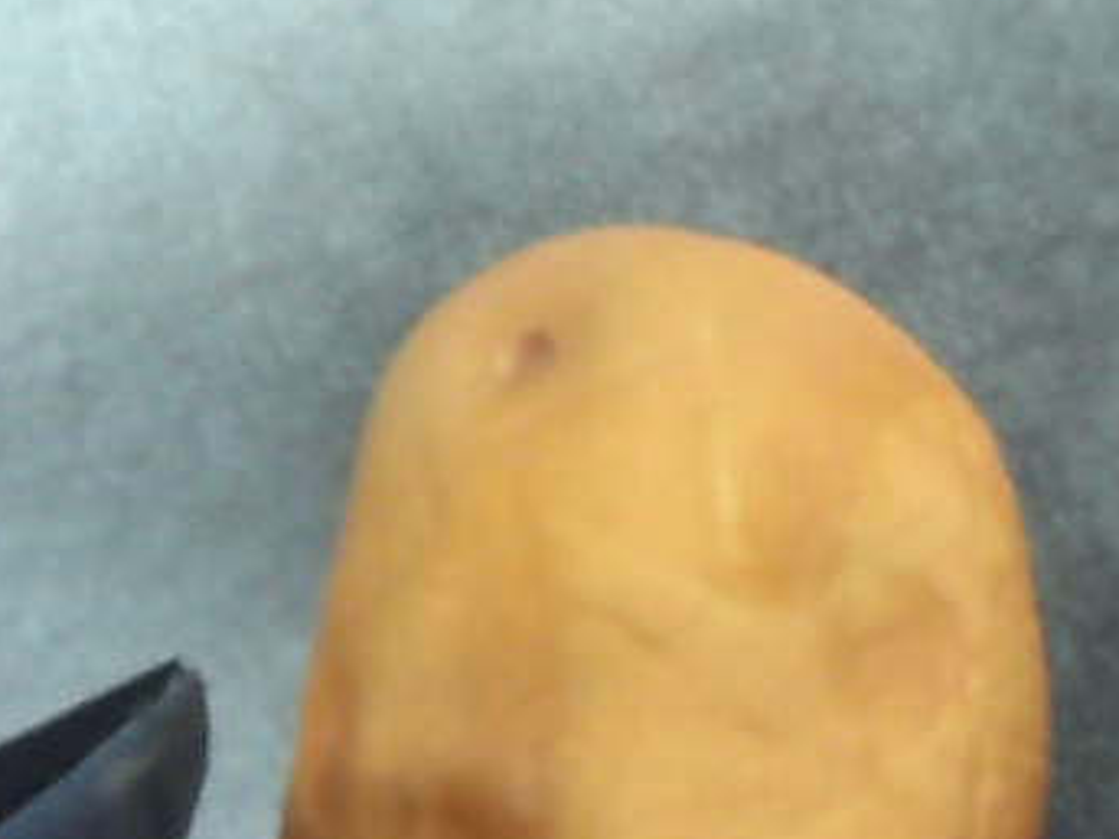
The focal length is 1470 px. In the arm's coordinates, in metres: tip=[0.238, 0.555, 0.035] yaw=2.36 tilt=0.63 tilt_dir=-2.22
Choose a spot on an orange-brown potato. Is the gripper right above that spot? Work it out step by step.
Orange-brown potato: pixel (683, 713)
Going straight down, the gripper lands at: (735, 697)
Offset right in the picture ≈ 0.001 m
Offset up in the picture ≈ -0.004 m
Picture right, in the arm's axes = (cos(yaw), sin(yaw)) = (cos(2.36), sin(2.36)) = (-0.710, 0.704)
Picture up, in the arm's axes = (-sin(yaw), cos(yaw)) = (-0.704, -0.710)
Move = offset right × picture right + offset up × picture up = 0.001 × (-0.710, 0.704) + (-0.004) × (-0.704, -0.710) = (0.002, 0.004) m
Target = tip + move = (0.238, 0.555) + (0.002, 0.004) = (0.240, 0.559) m
Length of the move = √(0.002² + 0.004²) = 0.004 m
Lined up (within 0.02 m)? 0.004 < 0.02, so yes
